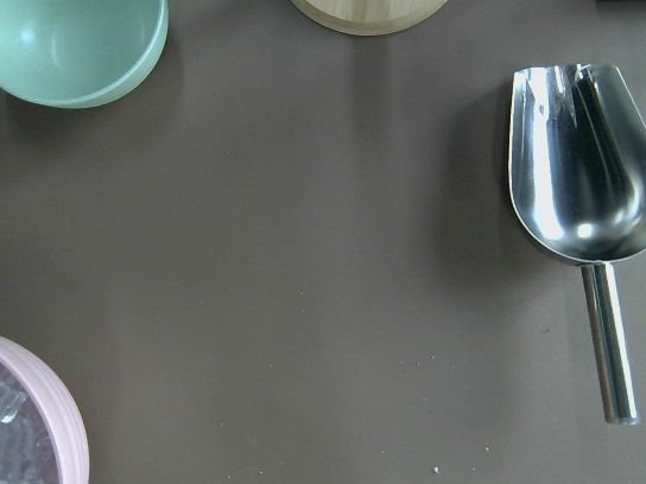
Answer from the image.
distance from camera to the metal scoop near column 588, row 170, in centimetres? 35.8cm
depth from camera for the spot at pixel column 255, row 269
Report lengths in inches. 15.5in
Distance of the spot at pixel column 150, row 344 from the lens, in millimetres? 394mm
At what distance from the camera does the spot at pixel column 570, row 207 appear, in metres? 0.357m
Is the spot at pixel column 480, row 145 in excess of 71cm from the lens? No
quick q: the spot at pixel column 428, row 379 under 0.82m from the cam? Yes
